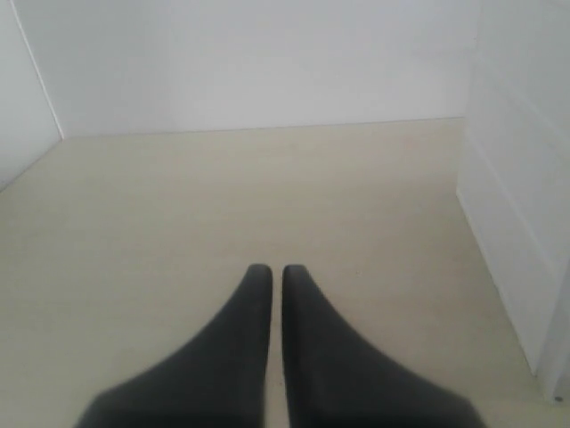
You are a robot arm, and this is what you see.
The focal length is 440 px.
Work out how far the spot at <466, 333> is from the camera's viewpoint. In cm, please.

32.7

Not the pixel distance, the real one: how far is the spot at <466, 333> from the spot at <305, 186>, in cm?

26.8

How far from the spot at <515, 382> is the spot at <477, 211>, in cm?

16.8

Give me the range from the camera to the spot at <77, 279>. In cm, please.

43.3

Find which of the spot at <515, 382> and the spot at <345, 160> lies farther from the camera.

spot at <345, 160>

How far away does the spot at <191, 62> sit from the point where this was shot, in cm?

67.7

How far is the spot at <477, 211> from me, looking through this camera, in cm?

41.4

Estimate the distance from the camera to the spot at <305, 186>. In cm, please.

54.4

